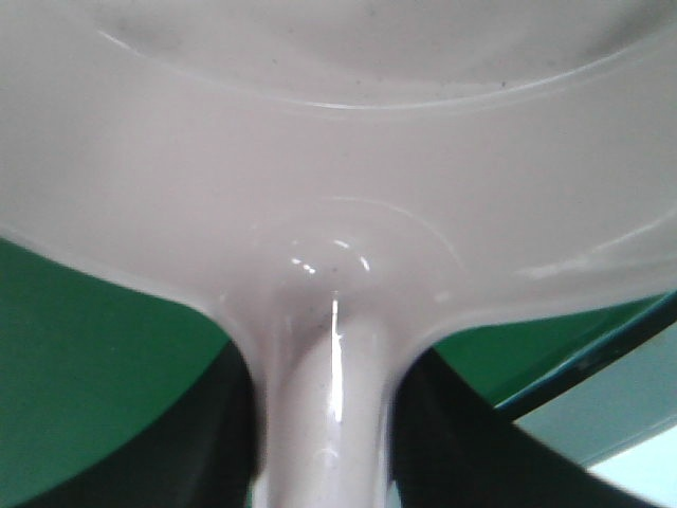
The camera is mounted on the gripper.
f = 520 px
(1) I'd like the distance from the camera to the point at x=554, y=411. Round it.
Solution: Approximately 21 centimeters
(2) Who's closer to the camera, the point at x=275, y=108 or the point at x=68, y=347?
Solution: The point at x=275, y=108
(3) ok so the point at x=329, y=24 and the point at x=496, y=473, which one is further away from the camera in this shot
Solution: The point at x=329, y=24
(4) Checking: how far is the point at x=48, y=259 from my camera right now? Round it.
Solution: Approximately 20 centimeters
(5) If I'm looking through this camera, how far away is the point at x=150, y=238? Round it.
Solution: Approximately 13 centimeters
